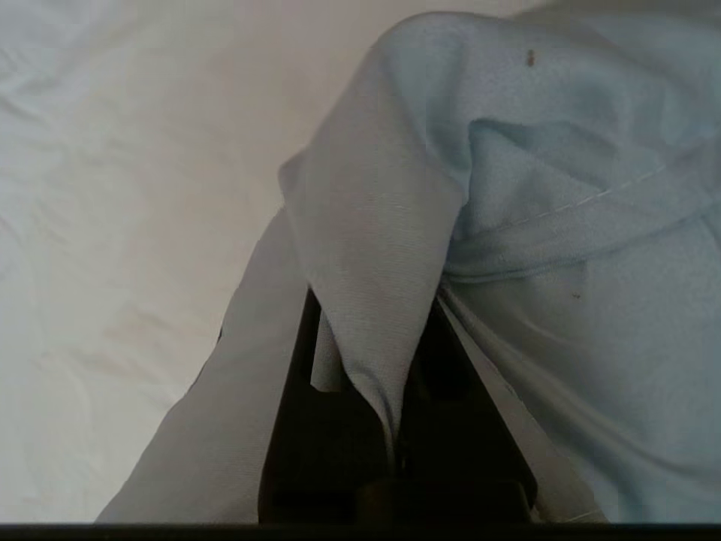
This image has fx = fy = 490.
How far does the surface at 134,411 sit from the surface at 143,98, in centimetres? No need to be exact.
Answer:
38 cm.
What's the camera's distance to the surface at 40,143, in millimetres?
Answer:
561 mm.
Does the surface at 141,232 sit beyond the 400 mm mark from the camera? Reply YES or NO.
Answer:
YES.
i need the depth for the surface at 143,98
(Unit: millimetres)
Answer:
495 mm.
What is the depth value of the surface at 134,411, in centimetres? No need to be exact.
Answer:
60 cm.
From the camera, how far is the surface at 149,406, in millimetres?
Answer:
584 mm.
